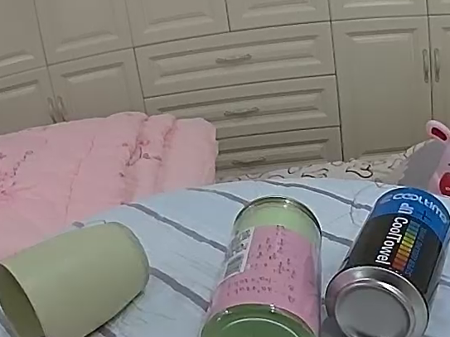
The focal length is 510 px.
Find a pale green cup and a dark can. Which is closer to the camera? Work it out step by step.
Pale green cup: pixel (64, 286), depth ≈ 32.1 cm
Dark can: pixel (382, 290), depth ≈ 28.2 cm
Comparison: 28.2 < 32.1
Closer to the camera: dark can
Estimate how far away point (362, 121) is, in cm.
204.3
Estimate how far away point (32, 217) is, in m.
0.974
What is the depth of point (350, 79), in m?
1.968
